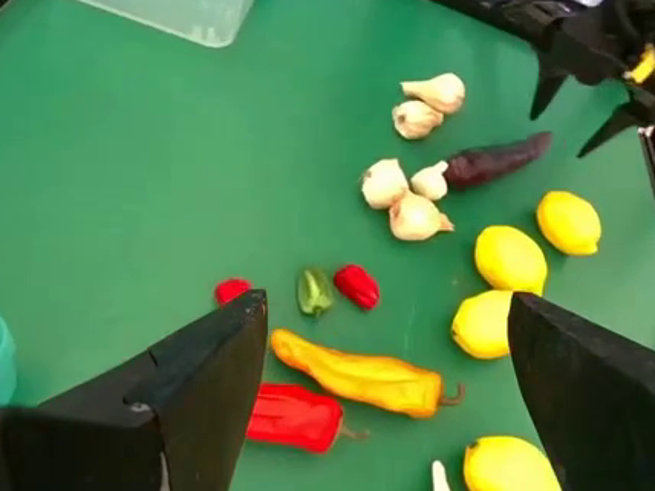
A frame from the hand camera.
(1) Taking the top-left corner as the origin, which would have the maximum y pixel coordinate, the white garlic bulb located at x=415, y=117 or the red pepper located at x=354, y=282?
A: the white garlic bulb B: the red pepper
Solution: B: the red pepper
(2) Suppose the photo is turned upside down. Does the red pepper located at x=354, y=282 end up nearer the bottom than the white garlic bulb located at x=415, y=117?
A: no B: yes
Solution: A: no
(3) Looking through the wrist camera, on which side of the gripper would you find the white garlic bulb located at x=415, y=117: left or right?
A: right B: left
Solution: A: right
